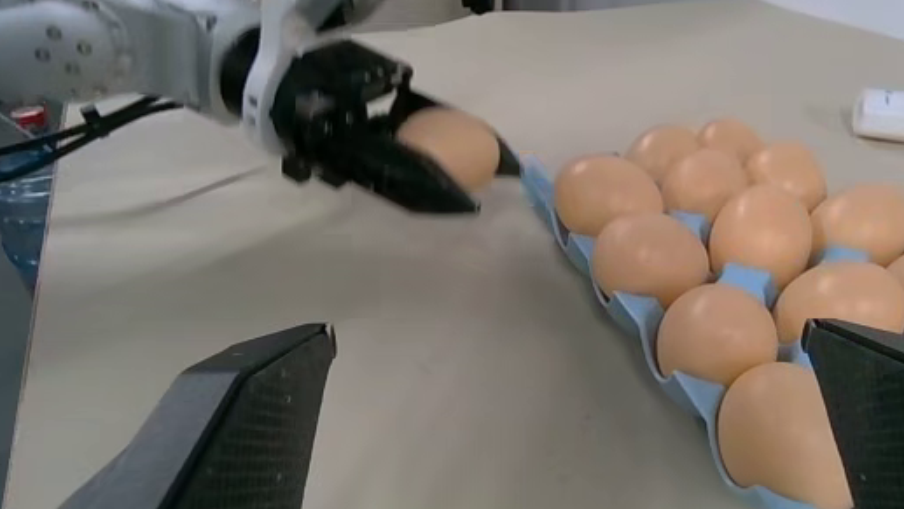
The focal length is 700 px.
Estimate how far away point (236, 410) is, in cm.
7.0
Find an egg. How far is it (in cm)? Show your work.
Location: (646, 254)
Opposite edges: (594, 244), (706, 272)
Size in the image = √((706 - 594)² + (272 - 244)²) = 115 px
True size ≈ 4.6 cm
Depth = focal length · true size / size in the image = 700 · 4.6 / 115 = 28.0 cm
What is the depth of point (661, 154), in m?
0.361
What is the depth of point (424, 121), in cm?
33.5
